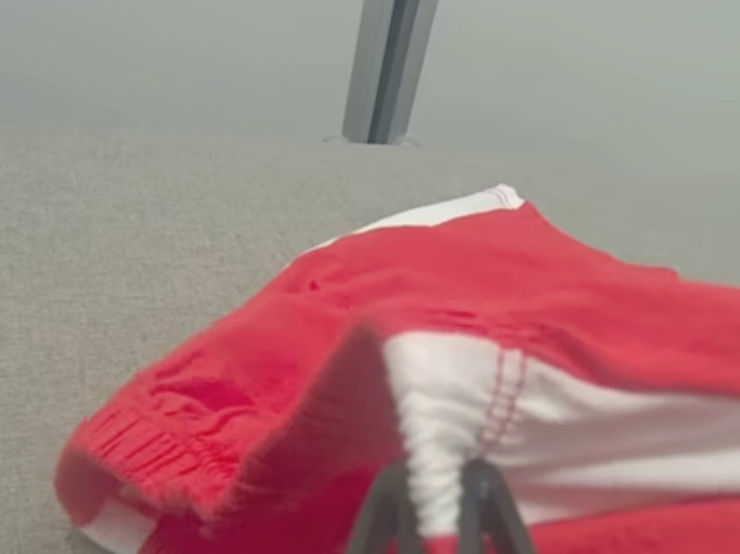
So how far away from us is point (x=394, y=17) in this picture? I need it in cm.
79.3
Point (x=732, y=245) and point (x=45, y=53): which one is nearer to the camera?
point (x=732, y=245)
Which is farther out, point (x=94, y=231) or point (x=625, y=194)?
point (x=625, y=194)
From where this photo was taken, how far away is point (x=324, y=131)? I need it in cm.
82.1
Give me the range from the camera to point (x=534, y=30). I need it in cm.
82.7
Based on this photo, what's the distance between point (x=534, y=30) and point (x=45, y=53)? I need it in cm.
43.8
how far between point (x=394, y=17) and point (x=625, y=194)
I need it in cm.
35.0
